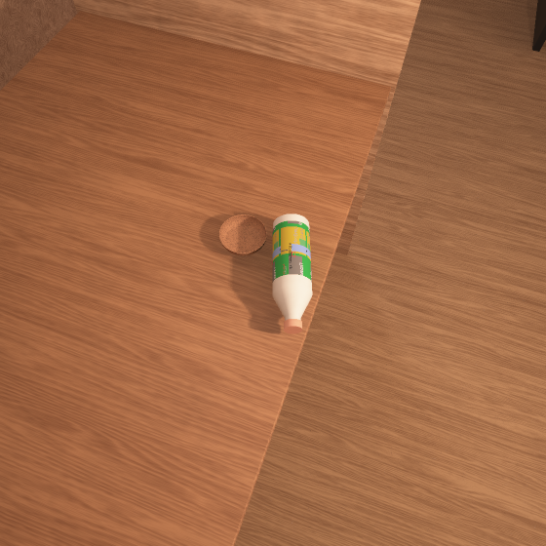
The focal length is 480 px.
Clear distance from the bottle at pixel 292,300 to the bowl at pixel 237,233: 1.1 centimeters
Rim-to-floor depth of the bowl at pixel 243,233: 1.9 centimeters
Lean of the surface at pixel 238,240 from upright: 90 degrees
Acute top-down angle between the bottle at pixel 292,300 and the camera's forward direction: 2 degrees
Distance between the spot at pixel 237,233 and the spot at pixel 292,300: 19.8 centimeters
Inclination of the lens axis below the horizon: 59 degrees
